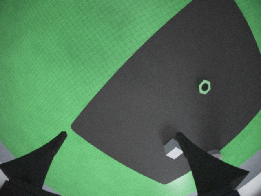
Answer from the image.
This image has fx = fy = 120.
1. Distance of pixel (172, 29) from camera < 25 centimeters?
[A] Yes
[B] No
A
2. Range to the nut at (206, 87)?
[A] 21 centimeters
[B] 11 centimeters
A
3. Which of these is closer to the viewer: pixel (109, 0) or pixel (224, 137)?
[A] pixel (109, 0)
[B] pixel (224, 137)
A
4. So how far is the block at (173, 149) from the nut at (206, 87)?
[A] 15 centimeters
[B] 8 centimeters
A
5. Pick the nearer of pixel (111, 104) and pixel (144, 15).
[A] pixel (144, 15)
[B] pixel (111, 104)
A
6. What's the 3D distance pixel (172, 29) to pixel (144, 15)?
[A] 3 centimeters
[B] 1 centimeter
[C] 5 centimeters
[D] 2 centimeters
C
7. Checking: how far is the block at (173, 149) from my camera right now?
[A] 43 centimeters
[B] 24 centimeters
B
8. From the camera, how far is pixel (96, 35)?
[A] 9 centimeters
[B] 27 centimeters
[C] 19 centimeters
[D] 13 centimeters
C
